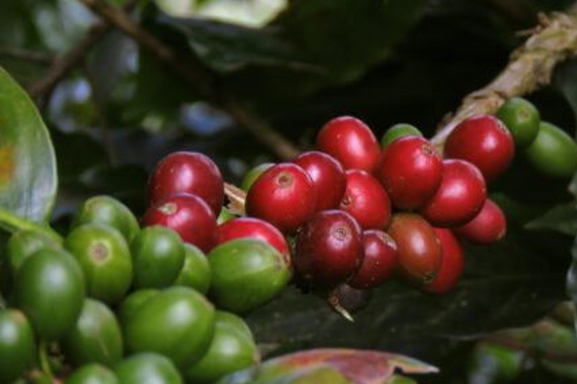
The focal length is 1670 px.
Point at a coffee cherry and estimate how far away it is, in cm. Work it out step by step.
Position in the image: (50, 292)
Edge pixels: (49, 248), (52, 340)
Size in pixels = √((52 − 49)² + (340 − 248)²) = 92 px
Actual size ≈ 1.5 cm
Distance from the camera = focal length × actual size ÷ size in pixels = 1670 × 1.5 ÷ 92 = 27.2 cm
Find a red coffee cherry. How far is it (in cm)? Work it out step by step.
Position in the image: (187, 179)
Edge pixels: (152, 175), (222, 184)
Size in pixels = √((222 − 152)² + (184 − 175)²) = 71 px
Actual size ≈ 1.4 cm
Distance from the camera = focal length × actual size ÷ size in pixels = 1670 × 1.4 ÷ 71 = 32.9 cm
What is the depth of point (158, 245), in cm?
29.0
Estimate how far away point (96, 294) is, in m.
0.286
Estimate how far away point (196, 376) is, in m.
0.291
